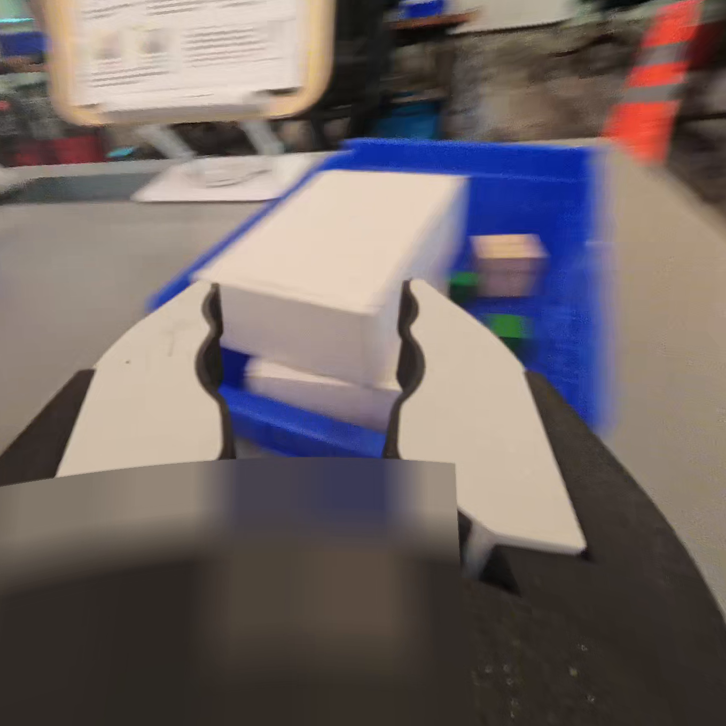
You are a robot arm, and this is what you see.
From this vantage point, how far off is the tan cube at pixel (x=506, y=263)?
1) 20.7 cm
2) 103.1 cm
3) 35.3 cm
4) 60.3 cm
3) 35.3 cm
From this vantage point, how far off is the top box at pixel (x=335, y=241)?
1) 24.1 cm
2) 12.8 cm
1) 24.1 cm
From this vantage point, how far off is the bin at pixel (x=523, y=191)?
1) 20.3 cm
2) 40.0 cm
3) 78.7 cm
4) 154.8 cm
2) 40.0 cm
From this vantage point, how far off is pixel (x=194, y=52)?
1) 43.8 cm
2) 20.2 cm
1) 43.8 cm
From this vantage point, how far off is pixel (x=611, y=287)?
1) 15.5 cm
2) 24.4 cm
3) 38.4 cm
3) 38.4 cm
